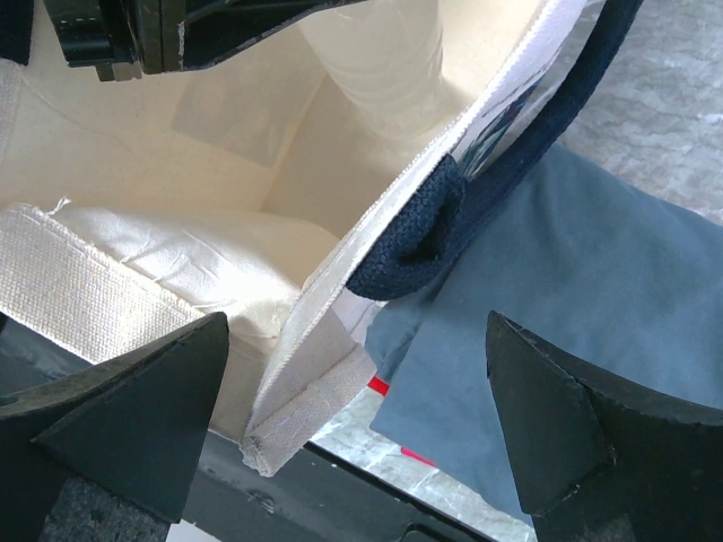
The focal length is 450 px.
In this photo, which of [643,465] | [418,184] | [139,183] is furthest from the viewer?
[139,183]

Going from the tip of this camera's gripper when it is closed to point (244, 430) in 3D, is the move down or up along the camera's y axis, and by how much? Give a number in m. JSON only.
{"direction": "down", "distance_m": 0.027}

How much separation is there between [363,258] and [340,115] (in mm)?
268

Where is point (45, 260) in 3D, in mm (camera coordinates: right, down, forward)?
(-99, -3, 134)

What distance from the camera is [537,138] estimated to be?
0.622ft

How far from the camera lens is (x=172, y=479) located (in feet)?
0.356

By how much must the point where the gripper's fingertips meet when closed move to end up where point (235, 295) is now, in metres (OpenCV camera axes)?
(-0.040, -0.009, 0.001)

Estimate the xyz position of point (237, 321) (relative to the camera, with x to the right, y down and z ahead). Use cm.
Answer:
(-4.3, 1.7, 14.6)

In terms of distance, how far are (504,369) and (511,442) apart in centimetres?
1.9

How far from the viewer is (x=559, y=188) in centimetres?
28.0

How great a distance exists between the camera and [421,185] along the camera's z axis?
0.317 feet

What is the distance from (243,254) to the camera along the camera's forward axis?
0.162 meters

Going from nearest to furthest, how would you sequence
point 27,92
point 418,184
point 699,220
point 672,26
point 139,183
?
point 418,184 < point 27,92 < point 139,183 < point 699,220 < point 672,26

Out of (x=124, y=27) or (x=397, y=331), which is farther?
(x=397, y=331)

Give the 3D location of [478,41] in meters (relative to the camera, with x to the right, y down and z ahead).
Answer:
(0.079, -0.165, 0.321)

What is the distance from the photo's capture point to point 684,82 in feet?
1.006

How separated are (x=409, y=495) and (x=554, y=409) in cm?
31.4

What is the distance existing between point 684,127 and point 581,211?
11.4cm

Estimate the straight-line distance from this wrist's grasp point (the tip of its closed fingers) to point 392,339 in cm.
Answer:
17.6

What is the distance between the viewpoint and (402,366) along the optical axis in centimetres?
30.9

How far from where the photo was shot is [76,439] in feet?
0.244

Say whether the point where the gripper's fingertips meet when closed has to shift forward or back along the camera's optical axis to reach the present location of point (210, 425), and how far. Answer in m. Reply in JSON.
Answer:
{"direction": "back", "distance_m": 0.020}

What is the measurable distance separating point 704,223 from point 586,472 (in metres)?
0.260

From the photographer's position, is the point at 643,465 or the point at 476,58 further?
the point at 476,58

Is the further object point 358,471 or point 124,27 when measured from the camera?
point 358,471

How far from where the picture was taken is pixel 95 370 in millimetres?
95
